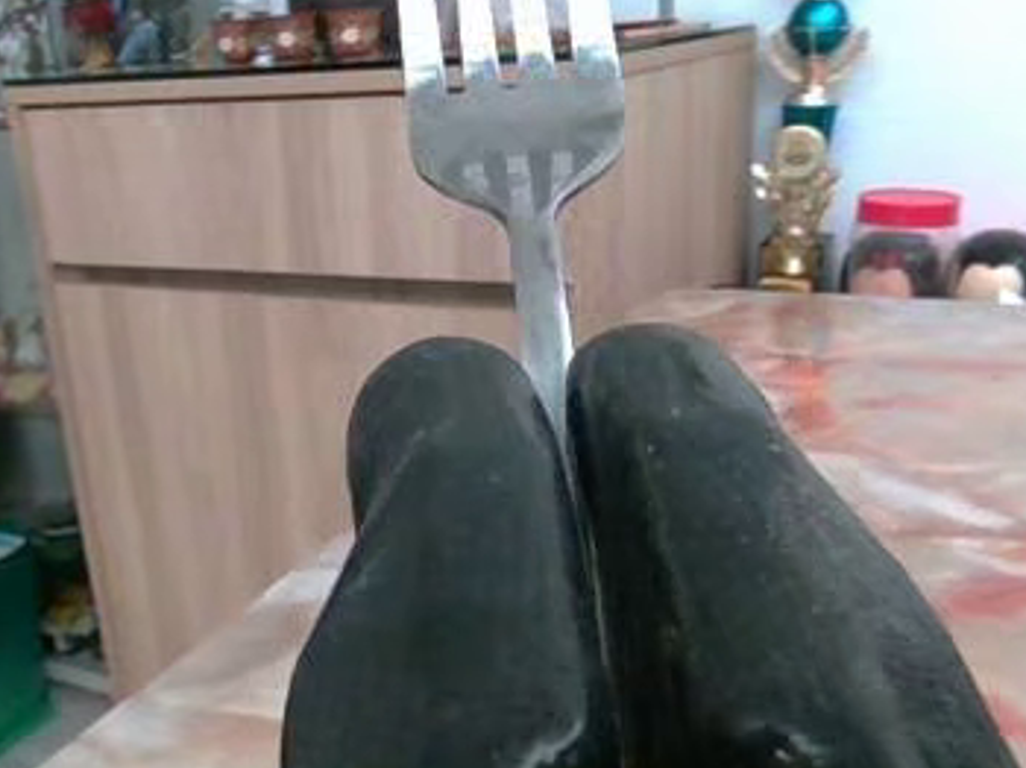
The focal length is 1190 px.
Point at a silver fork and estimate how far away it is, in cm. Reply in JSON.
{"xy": [517, 139], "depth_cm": 11.7}
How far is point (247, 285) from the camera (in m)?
1.070
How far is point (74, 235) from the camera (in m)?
1.147
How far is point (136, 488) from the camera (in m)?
1.240
